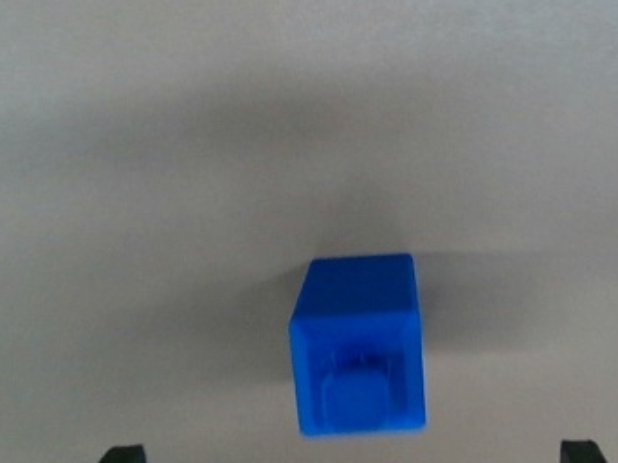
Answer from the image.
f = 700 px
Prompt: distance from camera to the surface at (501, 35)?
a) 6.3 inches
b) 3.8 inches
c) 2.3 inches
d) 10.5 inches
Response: d

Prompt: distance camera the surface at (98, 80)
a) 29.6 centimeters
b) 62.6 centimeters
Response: a

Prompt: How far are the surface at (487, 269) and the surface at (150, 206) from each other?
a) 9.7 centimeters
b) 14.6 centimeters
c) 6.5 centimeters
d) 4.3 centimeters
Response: b

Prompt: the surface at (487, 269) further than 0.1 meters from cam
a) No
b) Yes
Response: b

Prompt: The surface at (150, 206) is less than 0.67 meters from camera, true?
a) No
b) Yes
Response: b

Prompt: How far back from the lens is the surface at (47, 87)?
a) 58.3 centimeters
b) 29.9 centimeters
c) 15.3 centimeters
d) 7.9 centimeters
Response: b

